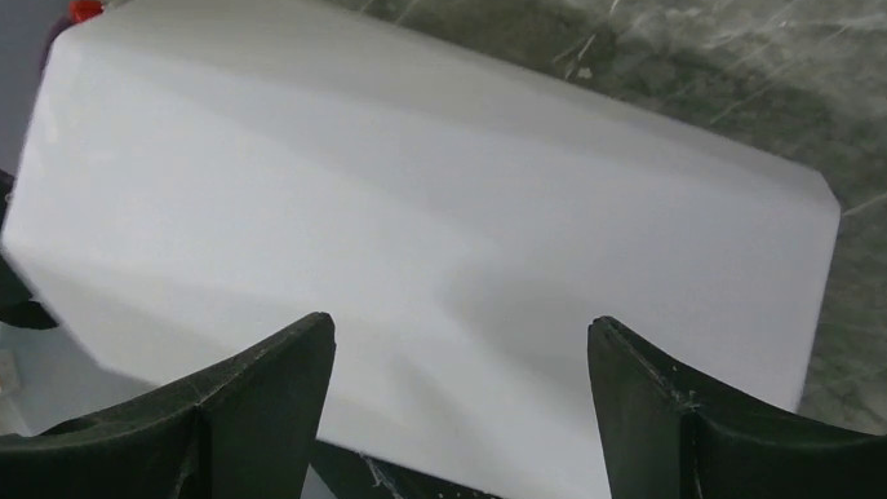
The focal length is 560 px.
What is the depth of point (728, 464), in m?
0.065
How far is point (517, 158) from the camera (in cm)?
19.4
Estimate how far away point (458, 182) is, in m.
0.194
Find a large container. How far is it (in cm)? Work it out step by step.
Location: (292, 162)
Edges: (31, 124), (802, 379)
Size in pixels = √((802 - 31)² + (379 - 124)²) = 812 px
True size ≈ 29.9 cm
Distance = focal length · true size / size in pixels = 560 · 29.9 / 812 = 20.6 cm
